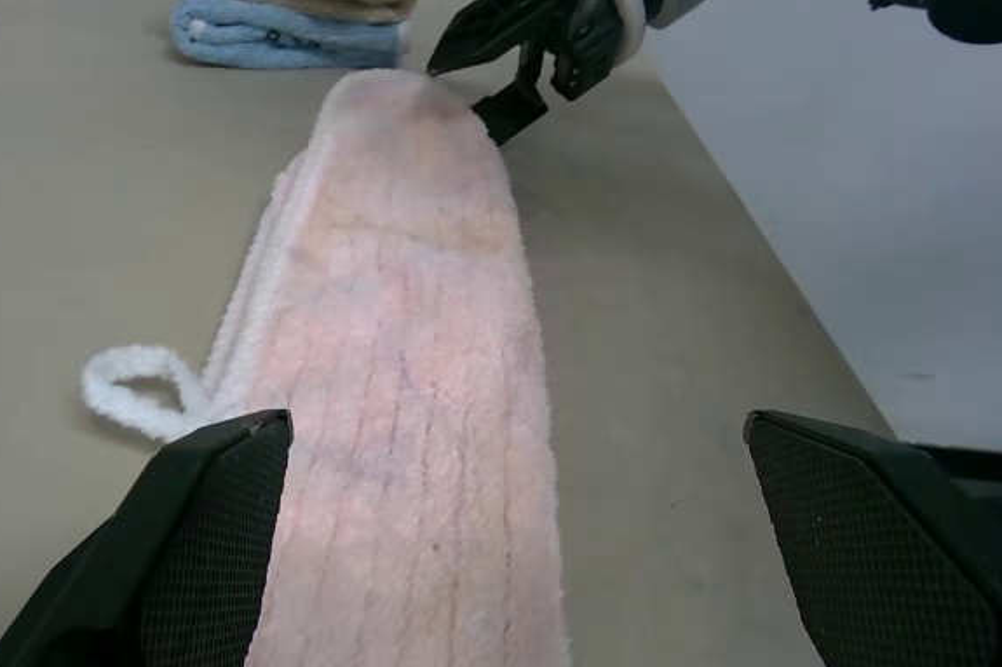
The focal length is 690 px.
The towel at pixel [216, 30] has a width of 0.034 m.
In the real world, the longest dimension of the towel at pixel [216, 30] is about 0.135 m.
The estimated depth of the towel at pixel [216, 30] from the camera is 0.399 m.
